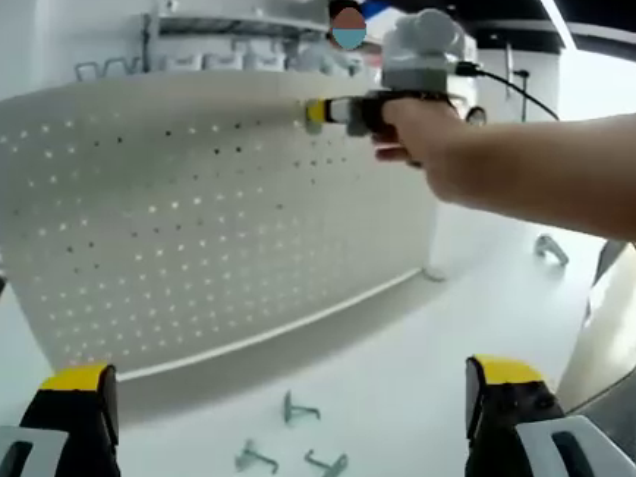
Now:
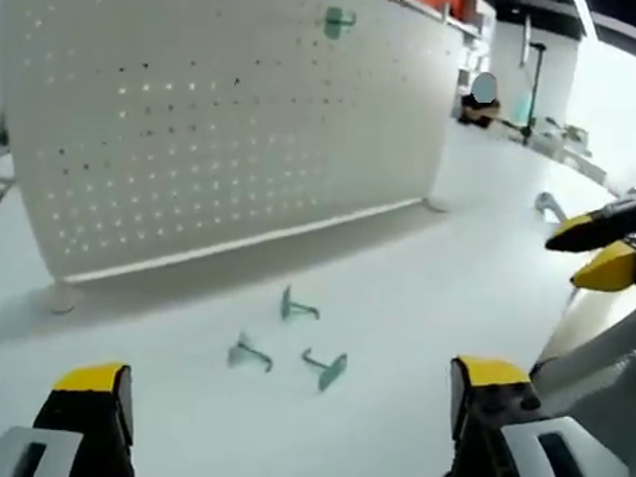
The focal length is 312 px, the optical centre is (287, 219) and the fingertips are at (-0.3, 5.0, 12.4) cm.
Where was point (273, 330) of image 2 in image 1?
[276, 435]
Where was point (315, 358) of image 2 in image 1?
[318, 459]
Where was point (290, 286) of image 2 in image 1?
[291, 390]
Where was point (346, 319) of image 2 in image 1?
[348, 415]
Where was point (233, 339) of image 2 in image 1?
[238, 447]
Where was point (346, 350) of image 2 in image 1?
[347, 449]
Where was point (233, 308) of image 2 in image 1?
[237, 415]
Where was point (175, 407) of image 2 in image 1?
out of view
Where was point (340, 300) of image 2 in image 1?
[341, 396]
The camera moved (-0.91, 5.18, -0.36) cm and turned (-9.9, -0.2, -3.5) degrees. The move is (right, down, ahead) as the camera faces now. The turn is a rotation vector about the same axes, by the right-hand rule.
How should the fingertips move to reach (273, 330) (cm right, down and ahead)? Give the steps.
In image 1: (276, 435)
Lens distortion: too large to triangulate
Depth ≈ 31.9 cm
Right of the camera ≈ -1.5 cm
Down from the camera ≈ 11.9 cm
From the fingertips = (right, down, depth) - fingertips = (-1.5, 11.9, 31.9) - (-0.3, 5.0, 12.4) = (-1.2, 6.9, 19.5) cm
If I closed now, would that point be between the fingertips? no
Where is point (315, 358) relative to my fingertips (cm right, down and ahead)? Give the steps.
In image 1: (318, 459)
Lens distortion: too large to triangulate
Depth ≈ 29.0 cm
Right of the camera ≈ 2.9 cm
Down from the camera ≈ 14.0 cm
From the fingertips = (right, down, depth) - fingertips = (2.9, 14.0, 29.0) - (-0.3, 5.0, 12.4) = (3.2, 9.0, 16.6) cm
If I closed now, would that point be between the fingertips? no
